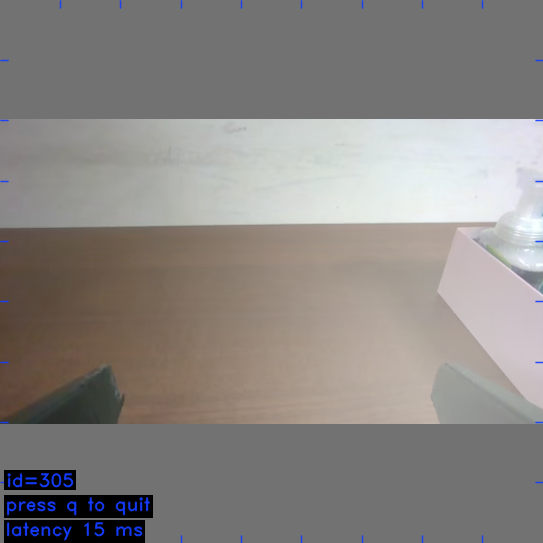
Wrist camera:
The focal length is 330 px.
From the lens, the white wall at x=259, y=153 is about 56.1 cm away.
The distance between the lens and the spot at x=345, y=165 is 57.6 cm.
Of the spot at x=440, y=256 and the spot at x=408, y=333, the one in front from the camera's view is the spot at x=408, y=333.
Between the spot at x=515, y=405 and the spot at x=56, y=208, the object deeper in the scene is the spot at x=56, y=208.
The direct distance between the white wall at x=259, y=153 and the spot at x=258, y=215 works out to 11.3 cm.
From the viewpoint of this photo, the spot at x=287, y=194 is 59.9 cm away.
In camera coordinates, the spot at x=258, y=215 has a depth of 62.0 cm.
